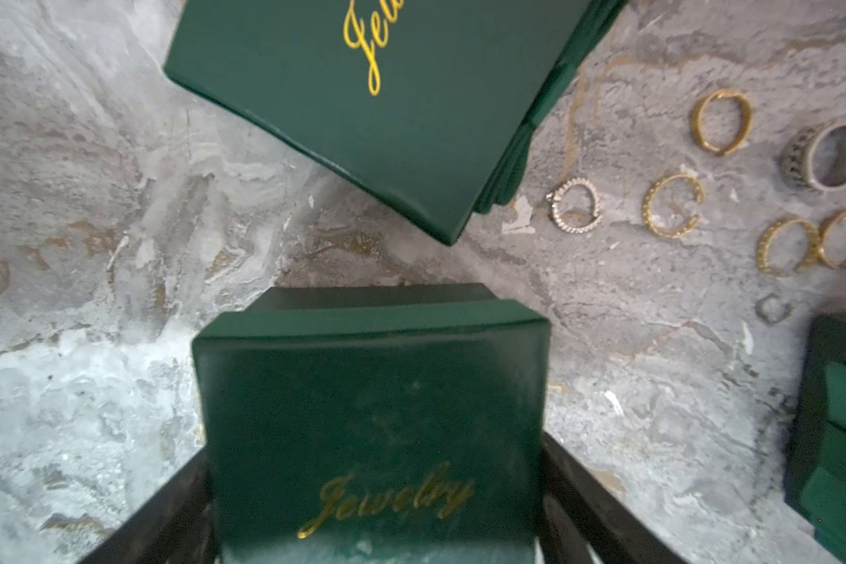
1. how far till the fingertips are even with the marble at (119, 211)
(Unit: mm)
55 millimetres
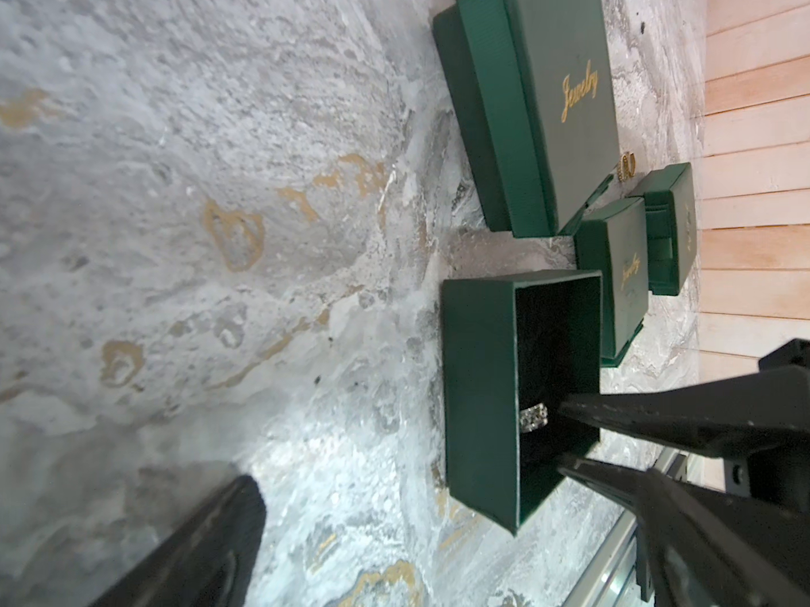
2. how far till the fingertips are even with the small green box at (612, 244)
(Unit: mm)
150 millimetres
